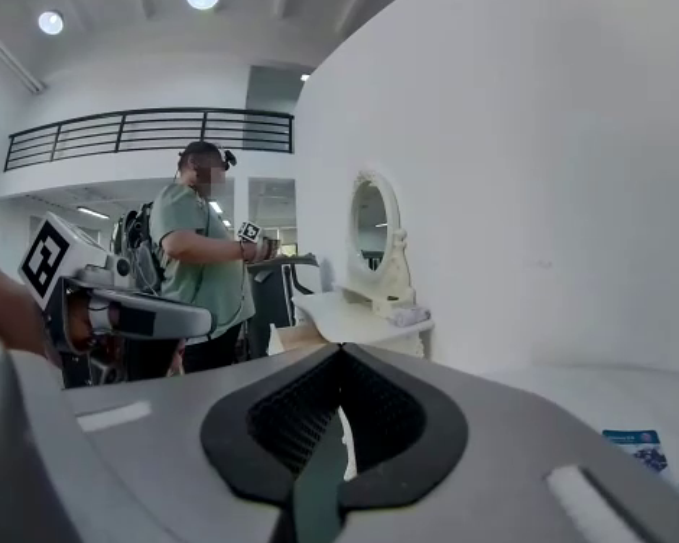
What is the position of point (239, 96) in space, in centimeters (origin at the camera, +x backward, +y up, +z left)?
(-303.9, 315.2, 188.8)

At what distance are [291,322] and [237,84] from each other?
433.3cm

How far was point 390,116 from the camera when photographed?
1007mm

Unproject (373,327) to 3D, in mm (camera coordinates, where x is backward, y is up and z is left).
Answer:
(-949, -247, -148)

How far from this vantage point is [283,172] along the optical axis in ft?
10.721

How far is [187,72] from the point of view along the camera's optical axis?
258.7 centimetres

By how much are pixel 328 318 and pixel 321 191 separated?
1485 millimetres

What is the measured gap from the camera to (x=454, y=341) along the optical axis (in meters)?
0.826

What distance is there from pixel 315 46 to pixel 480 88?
5109mm

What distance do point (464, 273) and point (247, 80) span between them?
482.1 cm

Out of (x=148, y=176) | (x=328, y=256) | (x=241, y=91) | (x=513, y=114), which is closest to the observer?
(x=513, y=114)

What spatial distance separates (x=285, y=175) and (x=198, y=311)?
357.8 centimetres

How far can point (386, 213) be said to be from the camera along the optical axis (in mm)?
1114

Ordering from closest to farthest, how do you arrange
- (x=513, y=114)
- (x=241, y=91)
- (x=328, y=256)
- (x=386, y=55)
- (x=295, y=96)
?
(x=513, y=114) < (x=386, y=55) < (x=328, y=256) < (x=241, y=91) < (x=295, y=96)

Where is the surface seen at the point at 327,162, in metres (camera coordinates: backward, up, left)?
(-1.931, 1.046, 0.124)

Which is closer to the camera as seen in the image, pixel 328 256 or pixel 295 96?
pixel 328 256

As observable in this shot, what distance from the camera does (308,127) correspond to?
8.090 ft

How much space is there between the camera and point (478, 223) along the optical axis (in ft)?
2.204

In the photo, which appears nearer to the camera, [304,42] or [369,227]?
[369,227]

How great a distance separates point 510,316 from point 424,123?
34.16 inches

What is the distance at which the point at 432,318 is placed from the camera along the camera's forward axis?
0.934m

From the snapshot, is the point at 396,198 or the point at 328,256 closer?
the point at 396,198

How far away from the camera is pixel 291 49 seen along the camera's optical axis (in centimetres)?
313.9
